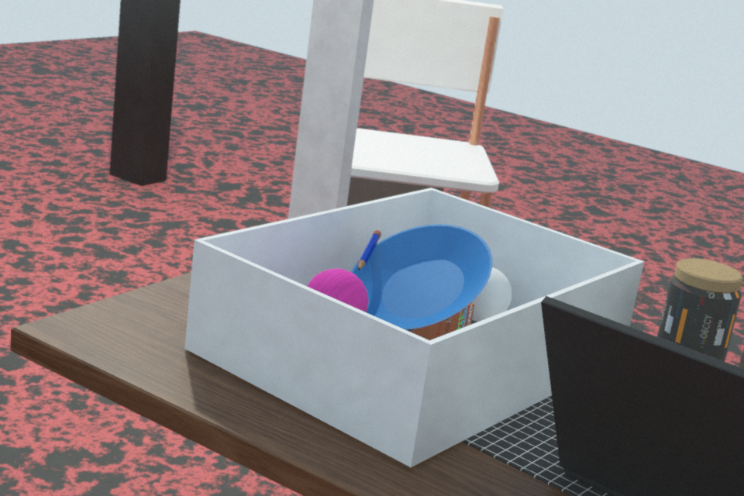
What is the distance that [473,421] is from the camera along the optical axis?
3.616 feet

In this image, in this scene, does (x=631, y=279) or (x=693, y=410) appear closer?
(x=693, y=410)

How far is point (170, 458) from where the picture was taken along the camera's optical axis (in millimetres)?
2345

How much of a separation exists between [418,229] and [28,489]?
3.918ft

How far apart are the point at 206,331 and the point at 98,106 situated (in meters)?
4.067

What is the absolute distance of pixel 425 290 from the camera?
1270mm

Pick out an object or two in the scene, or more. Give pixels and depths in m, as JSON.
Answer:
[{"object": "plate", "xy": [425, 274], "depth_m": 1.289}, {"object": "jar", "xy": [701, 306], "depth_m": 1.255}]

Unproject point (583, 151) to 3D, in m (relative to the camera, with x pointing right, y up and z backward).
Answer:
(0.997, 0.455, -5.495)

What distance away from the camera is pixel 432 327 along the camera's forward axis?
127.0 cm

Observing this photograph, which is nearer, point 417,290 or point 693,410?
point 693,410

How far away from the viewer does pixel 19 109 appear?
189.92 inches

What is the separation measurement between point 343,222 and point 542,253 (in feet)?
0.783

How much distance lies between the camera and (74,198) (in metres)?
3.827

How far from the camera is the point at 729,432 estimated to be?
88.0cm

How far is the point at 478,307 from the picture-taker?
4.416 feet

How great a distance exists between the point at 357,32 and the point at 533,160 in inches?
104.47

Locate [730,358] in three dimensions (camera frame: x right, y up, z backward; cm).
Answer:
(100.5, -31.0, -326.2)

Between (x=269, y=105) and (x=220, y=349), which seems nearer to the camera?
(x=220, y=349)
